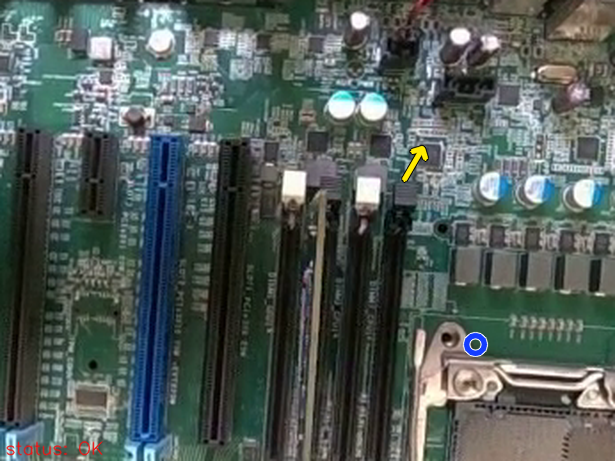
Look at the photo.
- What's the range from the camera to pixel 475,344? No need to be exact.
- 0.21 m from the camera.
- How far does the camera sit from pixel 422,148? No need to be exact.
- 0.22 m or so.
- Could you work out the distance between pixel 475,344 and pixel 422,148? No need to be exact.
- ~0.06 m
